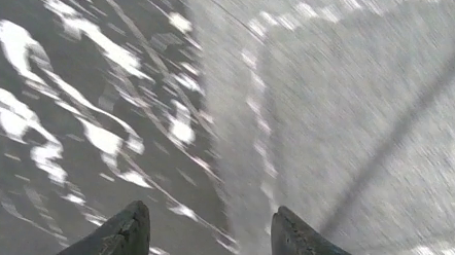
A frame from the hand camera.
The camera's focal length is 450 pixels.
**Question:** I need to center on the cloth seen at (427, 37). Shift left or right?
**Answer:** It's right for the cloth seen at (427, 37).

**Question:** Along the approach axis, how far is the cloth seen at (427, 37) ahead of the jaws?
**Answer:** 0.082 metres in the pointing direction.

